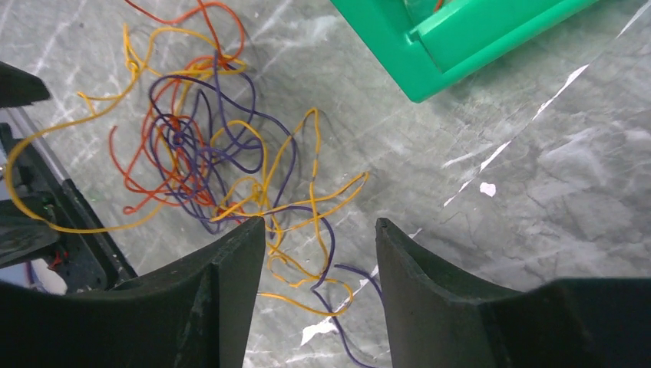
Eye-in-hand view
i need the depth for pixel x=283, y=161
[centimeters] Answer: 20.4 centimeters
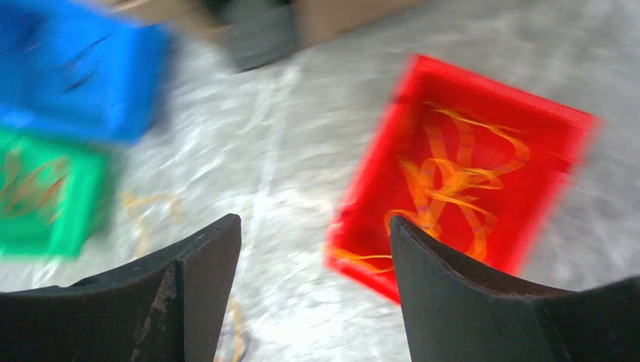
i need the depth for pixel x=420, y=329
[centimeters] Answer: 9.9 centimeters
